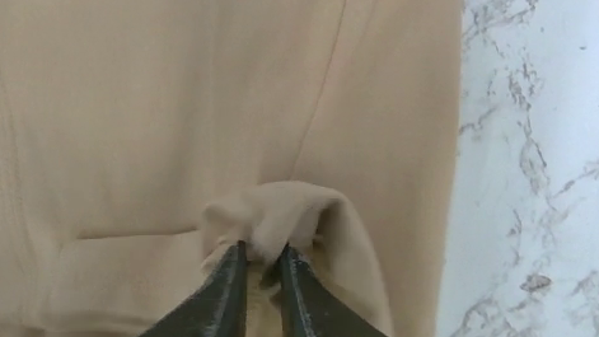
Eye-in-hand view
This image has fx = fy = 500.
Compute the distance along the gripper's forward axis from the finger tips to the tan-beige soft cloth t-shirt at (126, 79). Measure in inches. 3.2 inches.
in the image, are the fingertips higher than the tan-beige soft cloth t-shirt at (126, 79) No.
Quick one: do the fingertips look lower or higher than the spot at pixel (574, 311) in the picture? Higher.
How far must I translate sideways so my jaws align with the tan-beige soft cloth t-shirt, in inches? 2.1 inches left.
